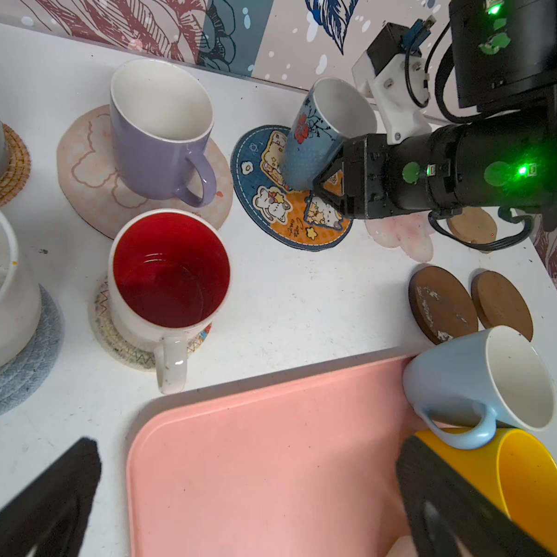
From the camera's view, relative to the pink tray at (262,472), the scuffed brown disc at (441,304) is on the right.
Sliding the blue cartoon coaster at (293,215) over to the scuffed brown disc would move it in the image in this vertical direction: down.
Relative to the yellow cup, the blue cartoon coaster at (293,215) is on the left in the image.
The vertical direction in the picture that takes the scuffed brown disc to the yellow cup is down.
The depth of the scuffed brown disc relative to the pink tray at (262,472), from the camera's perspective: farther.
the depth move for the scuffed brown disc to reach the yellow cup, relative to the camera, is closer
